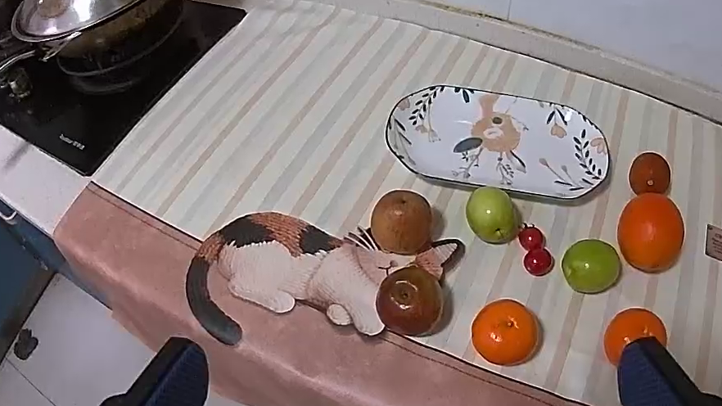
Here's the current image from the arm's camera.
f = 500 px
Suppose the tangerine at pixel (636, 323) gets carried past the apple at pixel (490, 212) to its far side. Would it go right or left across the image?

left

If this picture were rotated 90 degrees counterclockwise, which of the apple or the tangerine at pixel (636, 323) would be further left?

the apple

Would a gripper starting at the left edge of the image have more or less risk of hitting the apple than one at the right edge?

less

